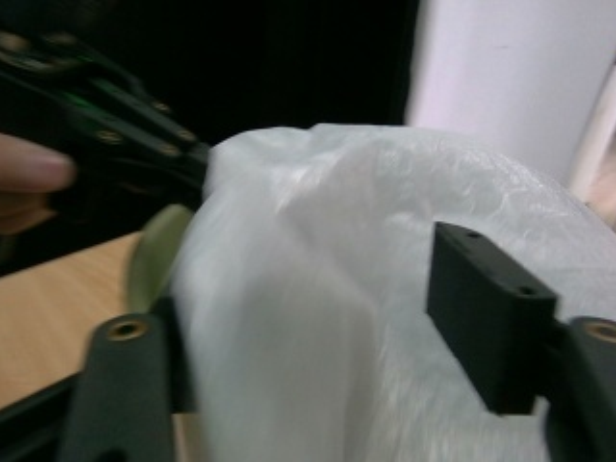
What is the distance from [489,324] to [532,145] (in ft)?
5.983

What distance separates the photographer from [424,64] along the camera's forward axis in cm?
179.0

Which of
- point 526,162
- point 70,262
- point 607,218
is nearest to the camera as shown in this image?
point 70,262

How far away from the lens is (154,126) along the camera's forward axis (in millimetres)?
184

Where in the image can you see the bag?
[326, 239]

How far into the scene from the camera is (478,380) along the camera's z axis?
8.2 centimetres

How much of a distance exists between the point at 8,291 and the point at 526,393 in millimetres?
545

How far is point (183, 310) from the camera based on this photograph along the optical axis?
8.1cm

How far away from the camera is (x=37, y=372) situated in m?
0.371

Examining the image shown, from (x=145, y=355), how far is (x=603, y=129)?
86.84 inches

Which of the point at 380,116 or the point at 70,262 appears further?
the point at 380,116

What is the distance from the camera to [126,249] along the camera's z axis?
1.844ft

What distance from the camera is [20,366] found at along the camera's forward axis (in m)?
0.376

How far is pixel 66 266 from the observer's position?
1.694ft

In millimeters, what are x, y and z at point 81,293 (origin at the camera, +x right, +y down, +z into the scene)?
(-258, 72, 471)

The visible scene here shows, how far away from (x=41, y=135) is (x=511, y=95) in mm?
1803

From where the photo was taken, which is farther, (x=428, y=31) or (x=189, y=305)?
(x=428, y=31)

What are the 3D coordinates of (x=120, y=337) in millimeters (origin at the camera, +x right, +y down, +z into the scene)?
(-30, 17, 65)
